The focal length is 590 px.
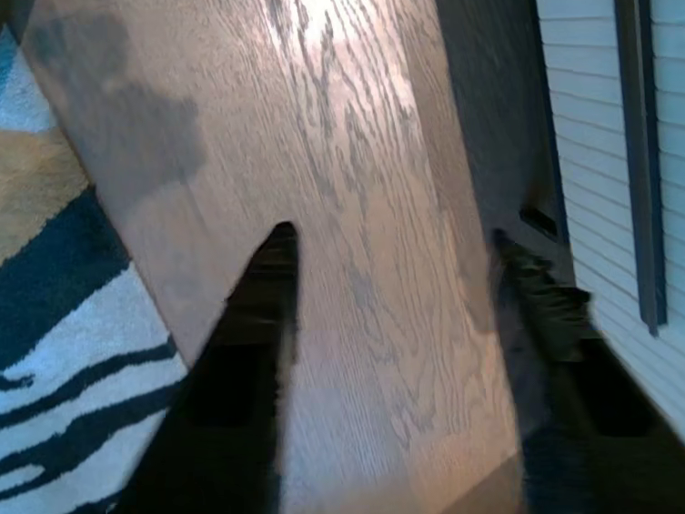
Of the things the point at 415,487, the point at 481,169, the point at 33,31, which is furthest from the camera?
the point at 415,487

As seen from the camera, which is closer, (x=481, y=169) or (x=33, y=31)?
(x=33, y=31)

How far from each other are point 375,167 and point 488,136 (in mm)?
133

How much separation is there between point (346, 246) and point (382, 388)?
0.201 metres

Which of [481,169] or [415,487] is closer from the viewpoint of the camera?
[481,169]

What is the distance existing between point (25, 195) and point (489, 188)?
0.496 m

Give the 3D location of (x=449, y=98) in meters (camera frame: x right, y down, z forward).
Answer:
(0.116, -0.170, 0.637)

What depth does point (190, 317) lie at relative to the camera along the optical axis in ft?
2.186

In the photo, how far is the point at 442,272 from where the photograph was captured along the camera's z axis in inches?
27.93

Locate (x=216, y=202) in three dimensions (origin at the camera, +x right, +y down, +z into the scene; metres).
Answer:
(-0.135, -0.058, 0.629)

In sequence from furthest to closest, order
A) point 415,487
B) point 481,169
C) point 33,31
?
point 415,487 → point 481,169 → point 33,31

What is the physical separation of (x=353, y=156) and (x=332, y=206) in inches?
2.37

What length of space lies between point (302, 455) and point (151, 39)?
0.523m

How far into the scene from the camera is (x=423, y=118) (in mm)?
640

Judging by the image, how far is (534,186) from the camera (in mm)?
693

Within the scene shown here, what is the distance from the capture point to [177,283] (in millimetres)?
650

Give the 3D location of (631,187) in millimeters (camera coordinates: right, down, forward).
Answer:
(212, -50, 429)

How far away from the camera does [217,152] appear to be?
0.612 metres

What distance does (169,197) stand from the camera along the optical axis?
617 mm

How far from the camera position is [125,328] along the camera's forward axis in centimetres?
65.0

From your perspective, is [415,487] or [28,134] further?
[415,487]

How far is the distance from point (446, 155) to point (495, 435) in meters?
0.410

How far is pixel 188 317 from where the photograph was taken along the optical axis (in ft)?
2.185
